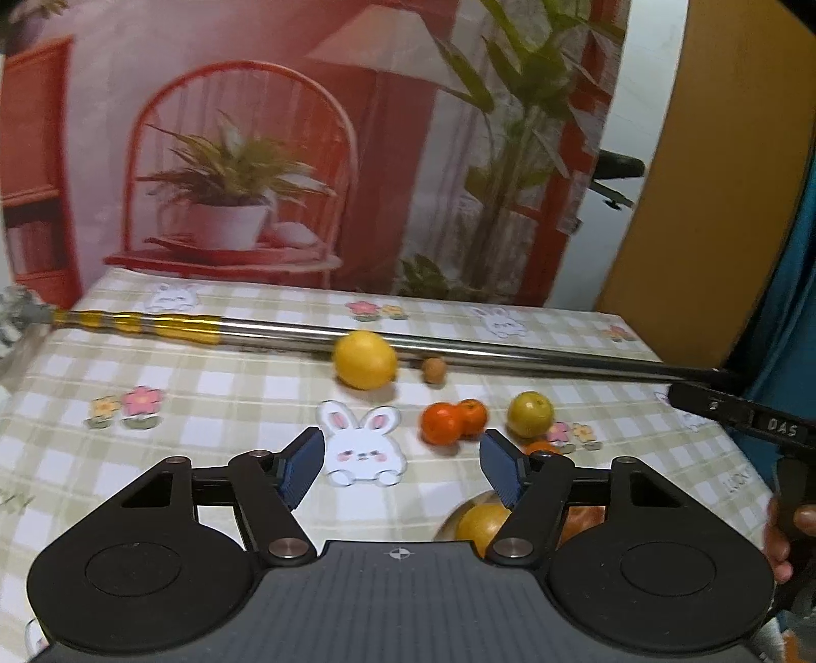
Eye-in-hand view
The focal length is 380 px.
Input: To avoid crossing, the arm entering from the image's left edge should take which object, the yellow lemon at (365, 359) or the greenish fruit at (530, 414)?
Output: the yellow lemon
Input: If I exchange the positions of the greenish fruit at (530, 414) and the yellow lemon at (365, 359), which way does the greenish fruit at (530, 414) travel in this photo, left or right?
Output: left
